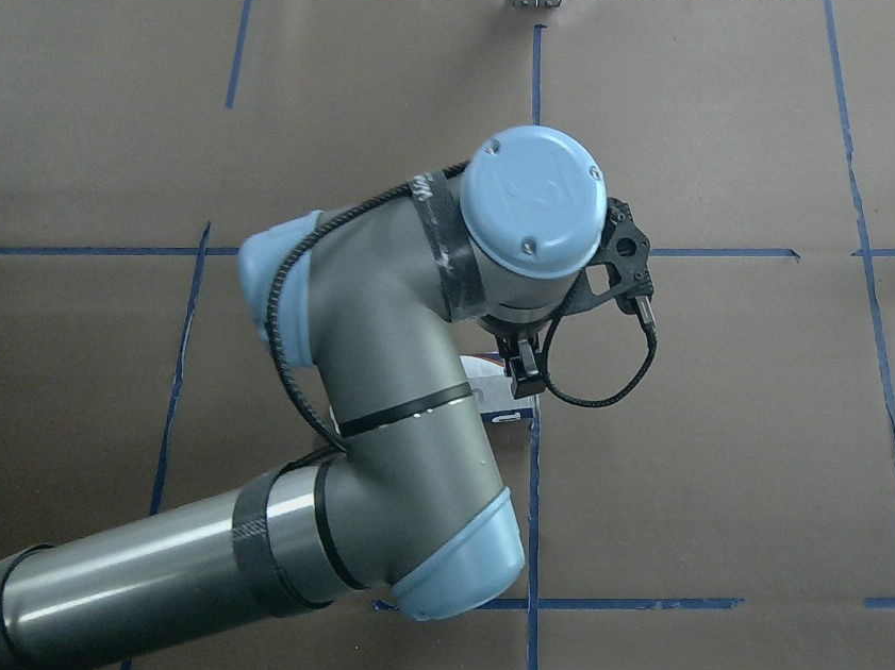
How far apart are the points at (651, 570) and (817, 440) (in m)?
0.235
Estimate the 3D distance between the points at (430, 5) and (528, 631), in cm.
81.8
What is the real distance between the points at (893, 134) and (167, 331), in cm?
92.5
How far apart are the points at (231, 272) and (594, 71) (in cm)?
52.9
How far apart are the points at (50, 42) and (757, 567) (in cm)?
111.2
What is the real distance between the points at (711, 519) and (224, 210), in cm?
68.1
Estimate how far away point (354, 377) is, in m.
0.379
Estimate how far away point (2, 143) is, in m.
0.940
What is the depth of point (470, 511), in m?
0.382
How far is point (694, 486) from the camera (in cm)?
79.6
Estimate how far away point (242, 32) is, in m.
1.012
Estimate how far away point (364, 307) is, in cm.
37.7
